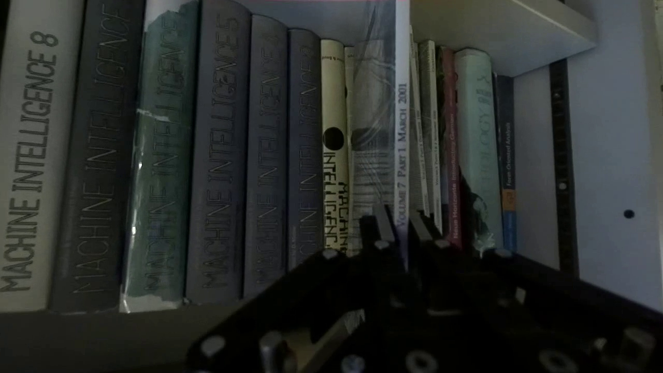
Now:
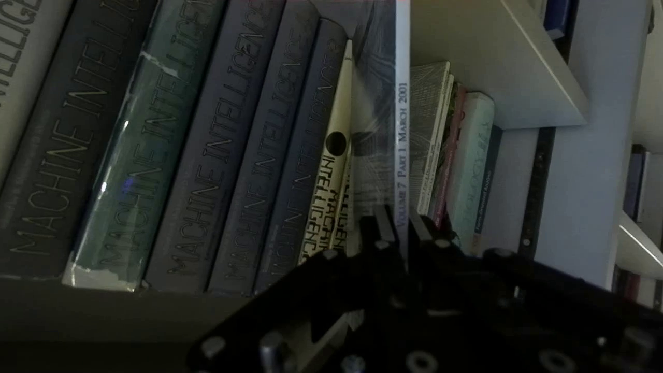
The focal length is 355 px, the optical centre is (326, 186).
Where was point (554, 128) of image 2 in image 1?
[564, 60]
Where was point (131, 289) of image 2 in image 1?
[175, 307]
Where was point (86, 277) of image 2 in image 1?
[136, 303]
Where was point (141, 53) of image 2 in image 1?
[136, 110]
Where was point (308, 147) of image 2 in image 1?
[307, 149]
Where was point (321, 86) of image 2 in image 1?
[305, 91]
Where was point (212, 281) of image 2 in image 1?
[245, 288]
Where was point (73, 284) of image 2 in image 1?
[128, 311]
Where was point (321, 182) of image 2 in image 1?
[327, 178]
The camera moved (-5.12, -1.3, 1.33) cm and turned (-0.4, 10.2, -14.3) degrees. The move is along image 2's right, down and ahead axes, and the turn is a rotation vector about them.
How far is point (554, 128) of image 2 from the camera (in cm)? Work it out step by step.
Match in image 1: (564, 60)
Lens distortion: small
Without the rotation = (564, 60) rotated by (0.4, -10.2, 14.3) degrees = (503, 119)
Disparity in x = 503 − 554 = -51 px
Pixels from centre = 503 − 326 = 177 px
Depth = (focal length × move right − pixels from centre × move ahead) / disparity = (355 × (-5.12) − 177 × 1.33) / (-51) = (-1817.6 − 235.41) / (-51) = -2053.01 / (-51) = 40.3 cm
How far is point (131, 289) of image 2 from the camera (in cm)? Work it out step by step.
Match in image 1: (175, 307)
Lens distortion: small
Without the rotation = (175, 307) rotated by (0.4, -10.2, 14.3) degrees = (65, 263)
Disparity in x = 65 − 131 = -66 px
Pixels from centre = 65 − 326 = -261 px
Depth = (focal length × move right − pixels from centre × move ahead) / disparity = (355 × (-5.12) − (-261) × 1.33) / (-66) = (-1817.6 − (-347.13)) / (-66) = -1470.47 / (-66) = 22.3 cm
